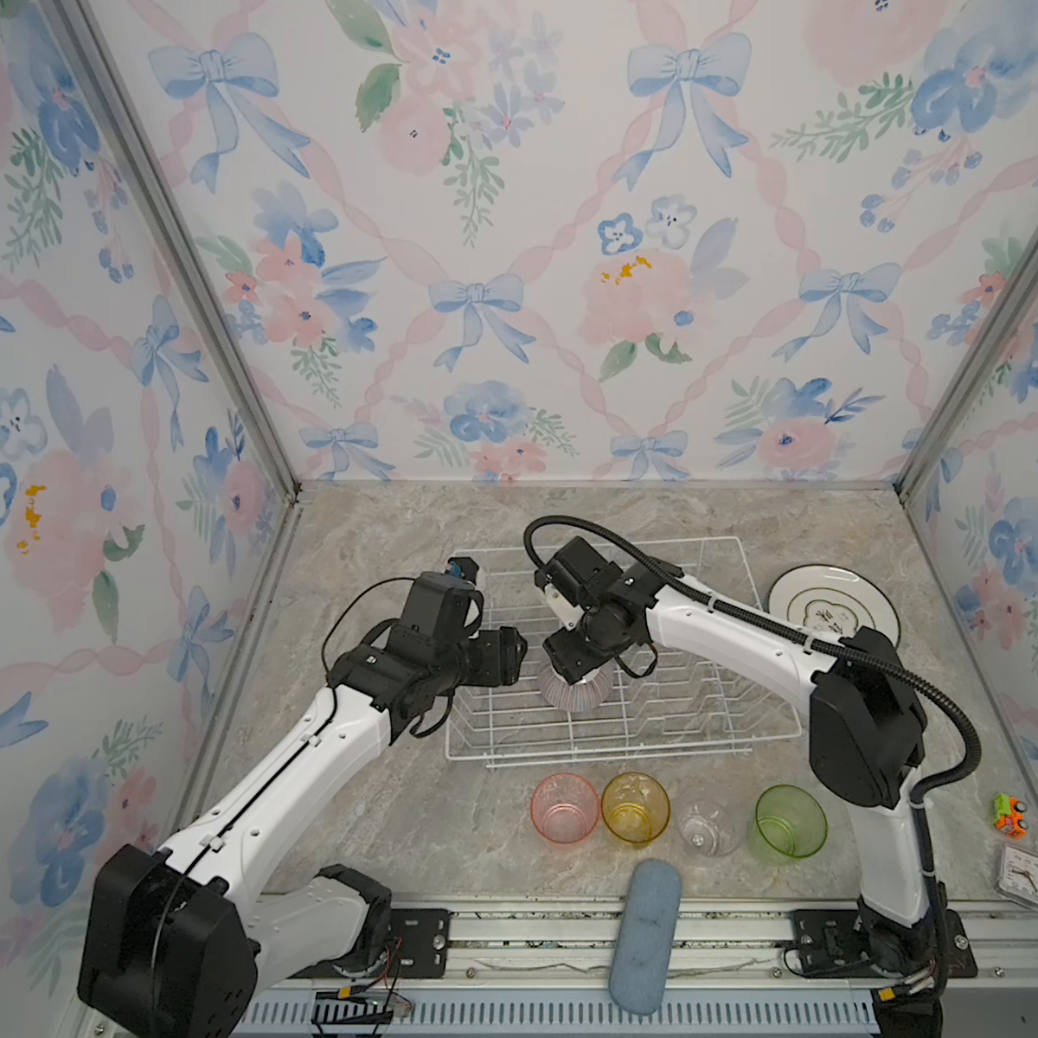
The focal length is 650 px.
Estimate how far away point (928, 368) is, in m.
1.070
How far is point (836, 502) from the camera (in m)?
1.208
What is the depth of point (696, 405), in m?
1.130
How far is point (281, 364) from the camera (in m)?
1.063
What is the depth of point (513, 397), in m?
1.120
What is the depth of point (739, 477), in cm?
126.6
